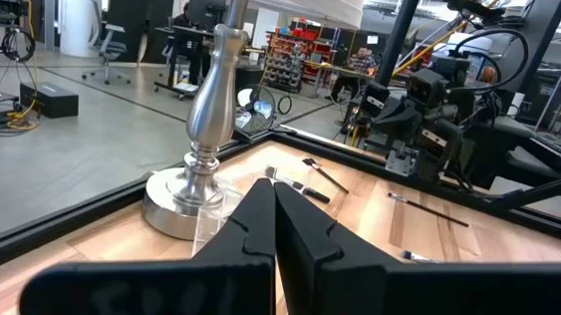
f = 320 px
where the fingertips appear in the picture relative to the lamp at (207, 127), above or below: Below.
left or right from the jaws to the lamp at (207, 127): Left.
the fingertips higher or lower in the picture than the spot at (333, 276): Higher.
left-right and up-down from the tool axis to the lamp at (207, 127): Left by 5.7 cm, down by 6.2 cm.
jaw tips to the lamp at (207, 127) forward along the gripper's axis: 26.7 cm.
